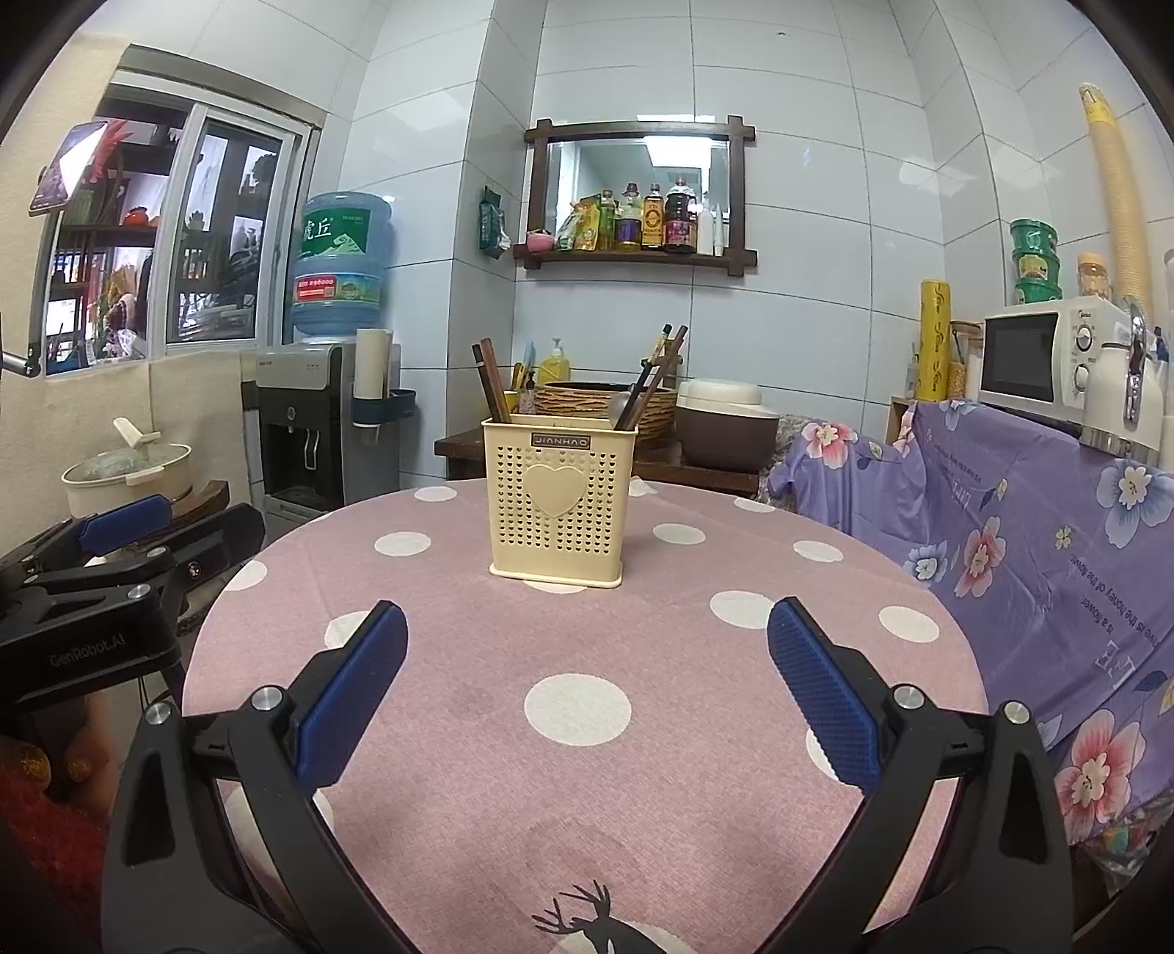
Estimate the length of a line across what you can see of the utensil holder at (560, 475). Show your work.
True size ~ 13.1 cm
Opposite edges: (488, 492), (627, 505)
Size in pixels = sqrt((627 - 488)**2 + (505 - 492)**2) = 140 px
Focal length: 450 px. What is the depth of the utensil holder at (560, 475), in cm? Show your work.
Distance = focal length * true size / size in pixels = 450 * 13.1 / 140 = 42.1 cm
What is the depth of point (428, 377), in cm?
115.1
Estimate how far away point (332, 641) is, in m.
0.304
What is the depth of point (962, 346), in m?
0.908
